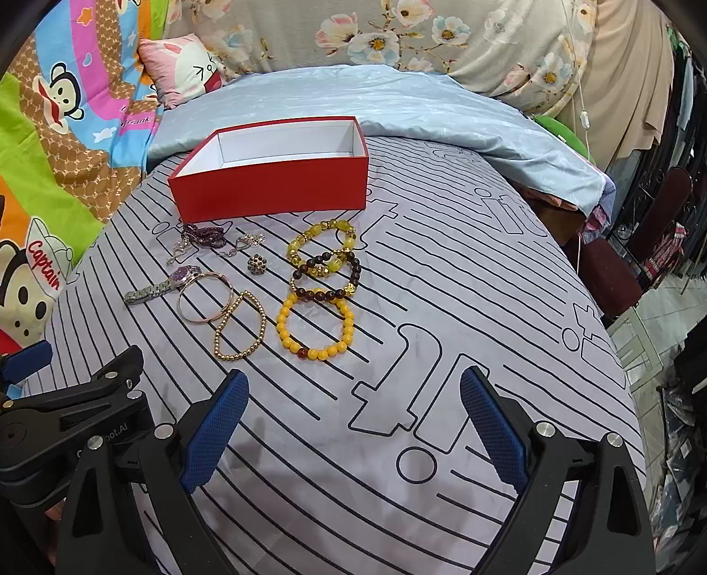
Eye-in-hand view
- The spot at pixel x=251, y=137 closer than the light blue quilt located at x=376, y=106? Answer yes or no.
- Yes
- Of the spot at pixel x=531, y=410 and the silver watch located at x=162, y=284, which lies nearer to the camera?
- The spot at pixel x=531, y=410
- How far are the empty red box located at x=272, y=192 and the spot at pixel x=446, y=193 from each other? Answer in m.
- 0.224 m
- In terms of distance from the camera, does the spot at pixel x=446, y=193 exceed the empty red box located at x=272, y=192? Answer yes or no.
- Yes
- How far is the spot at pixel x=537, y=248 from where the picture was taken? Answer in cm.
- 28.7 cm
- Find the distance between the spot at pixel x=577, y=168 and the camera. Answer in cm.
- 50.5 cm
